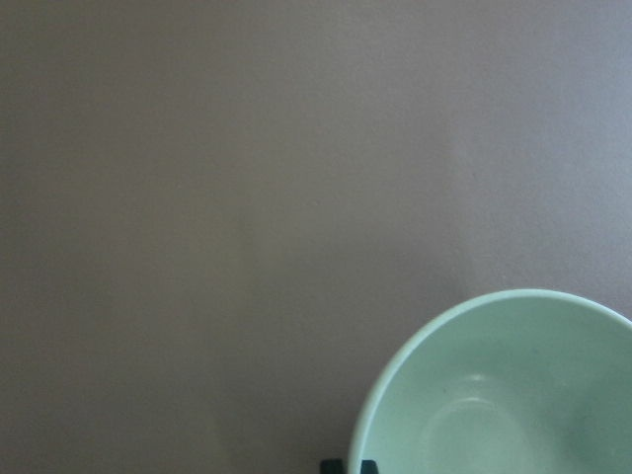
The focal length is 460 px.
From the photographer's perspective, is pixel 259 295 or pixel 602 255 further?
pixel 602 255

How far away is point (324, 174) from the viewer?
0.23m

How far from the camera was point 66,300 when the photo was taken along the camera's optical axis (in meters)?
0.20

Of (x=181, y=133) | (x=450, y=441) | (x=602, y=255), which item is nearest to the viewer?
(x=450, y=441)

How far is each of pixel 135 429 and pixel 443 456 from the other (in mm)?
134

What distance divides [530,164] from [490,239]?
5.2 centimetres

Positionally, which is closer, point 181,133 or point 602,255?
point 181,133

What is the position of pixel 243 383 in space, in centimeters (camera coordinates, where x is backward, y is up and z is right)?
(-21.0, -6.6, -3.3)

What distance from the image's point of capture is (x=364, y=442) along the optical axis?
16.6 centimetres

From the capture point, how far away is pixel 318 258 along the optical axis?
0.743 ft

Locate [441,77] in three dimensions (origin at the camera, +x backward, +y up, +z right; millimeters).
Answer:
(-257, 91, 70)

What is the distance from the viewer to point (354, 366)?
0.719ft

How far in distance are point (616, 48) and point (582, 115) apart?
0.06 meters

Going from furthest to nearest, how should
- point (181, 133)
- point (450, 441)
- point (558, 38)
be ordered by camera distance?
point (558, 38) → point (181, 133) → point (450, 441)

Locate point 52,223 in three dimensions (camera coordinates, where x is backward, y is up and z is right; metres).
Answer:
(-0.209, 0.007, -0.120)

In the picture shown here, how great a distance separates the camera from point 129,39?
231 mm

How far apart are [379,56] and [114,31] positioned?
13.9cm

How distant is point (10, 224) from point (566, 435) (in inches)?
10.24

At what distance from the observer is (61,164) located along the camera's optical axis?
0.21 meters

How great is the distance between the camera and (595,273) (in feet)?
0.82

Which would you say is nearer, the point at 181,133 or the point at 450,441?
the point at 450,441

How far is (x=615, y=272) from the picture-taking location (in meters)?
0.25

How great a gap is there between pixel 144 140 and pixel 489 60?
0.642 ft
